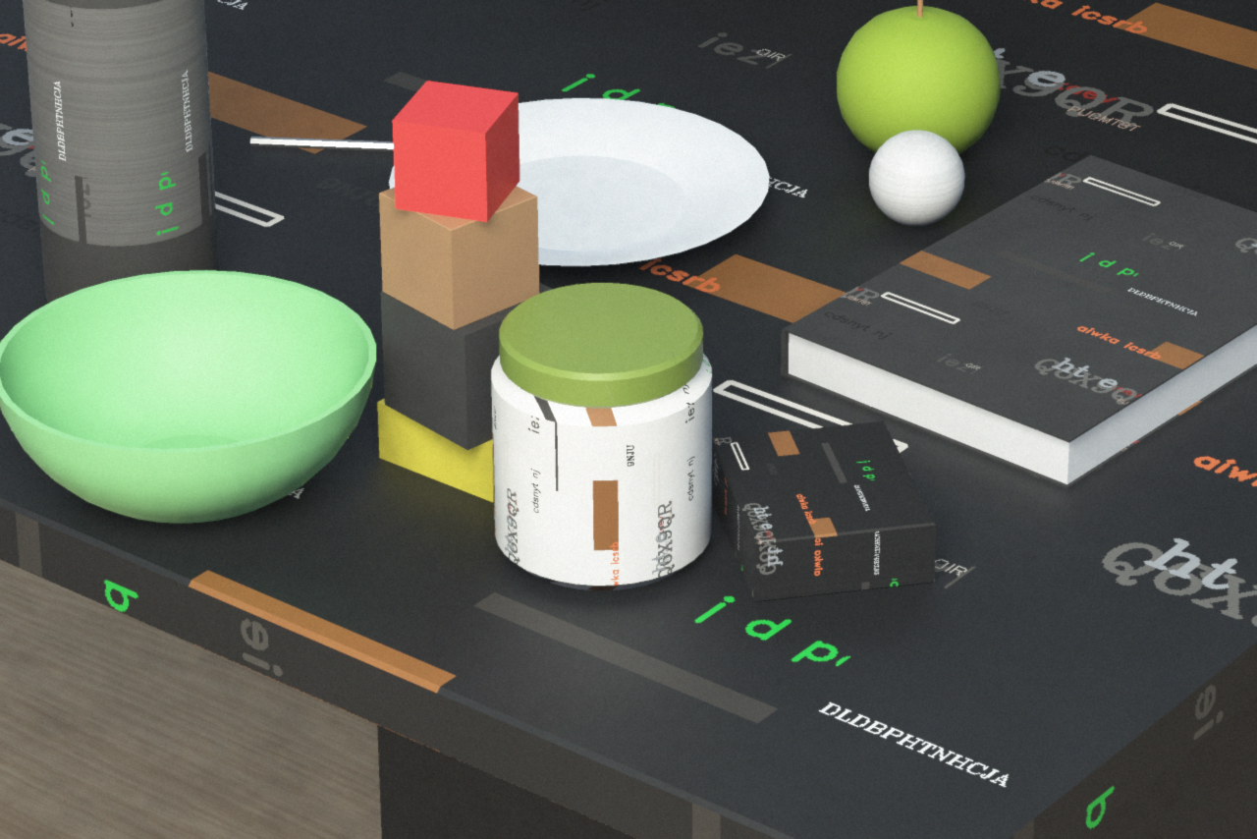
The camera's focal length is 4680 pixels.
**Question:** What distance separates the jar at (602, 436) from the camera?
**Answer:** 1.78m

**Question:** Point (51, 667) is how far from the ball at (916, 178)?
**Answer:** 1.47m

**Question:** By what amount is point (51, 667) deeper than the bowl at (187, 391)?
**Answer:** 1.47m

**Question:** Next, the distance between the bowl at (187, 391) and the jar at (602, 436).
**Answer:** 0.23m

